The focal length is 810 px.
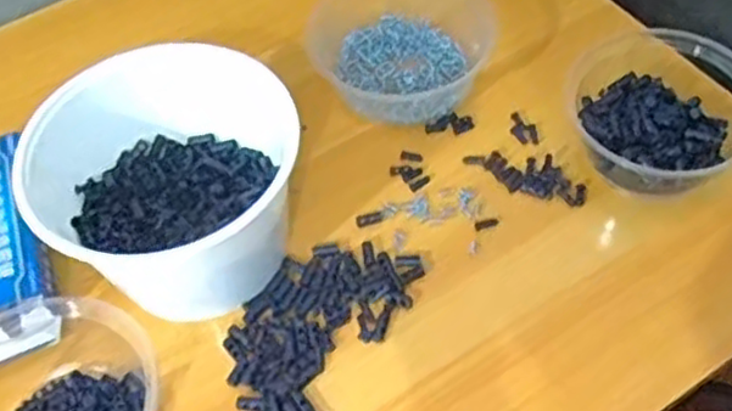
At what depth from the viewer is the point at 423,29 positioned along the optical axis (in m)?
0.661

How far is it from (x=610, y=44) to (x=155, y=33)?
418 mm

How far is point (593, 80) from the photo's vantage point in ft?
2.036

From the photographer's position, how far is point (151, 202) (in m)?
0.557

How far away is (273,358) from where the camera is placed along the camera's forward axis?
20.53 inches

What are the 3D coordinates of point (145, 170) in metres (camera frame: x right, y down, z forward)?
(-0.153, -0.024, 0.572)

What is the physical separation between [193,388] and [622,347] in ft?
0.903

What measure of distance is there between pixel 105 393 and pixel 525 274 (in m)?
0.281

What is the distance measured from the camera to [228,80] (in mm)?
534

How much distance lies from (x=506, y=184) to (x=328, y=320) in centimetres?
16.4

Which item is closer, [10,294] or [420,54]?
[10,294]

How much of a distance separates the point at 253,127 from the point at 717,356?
1.117 feet

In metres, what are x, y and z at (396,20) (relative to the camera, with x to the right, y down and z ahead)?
(0.025, -0.151, 0.664)

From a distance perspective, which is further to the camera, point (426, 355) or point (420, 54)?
point (420, 54)

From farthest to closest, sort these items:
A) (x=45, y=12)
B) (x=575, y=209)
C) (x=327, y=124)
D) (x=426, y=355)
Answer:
(x=45, y=12), (x=327, y=124), (x=575, y=209), (x=426, y=355)

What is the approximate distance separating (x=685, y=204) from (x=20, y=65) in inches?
22.96

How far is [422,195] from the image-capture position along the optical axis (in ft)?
1.918

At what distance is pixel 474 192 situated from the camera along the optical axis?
1.908 ft

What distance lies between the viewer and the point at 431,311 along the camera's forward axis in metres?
0.533

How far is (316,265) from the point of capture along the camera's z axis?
557mm

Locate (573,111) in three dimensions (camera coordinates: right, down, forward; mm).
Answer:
(144, -65, 559)

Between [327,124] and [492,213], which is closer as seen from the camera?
[492,213]

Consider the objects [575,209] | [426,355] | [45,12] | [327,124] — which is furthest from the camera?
[45,12]
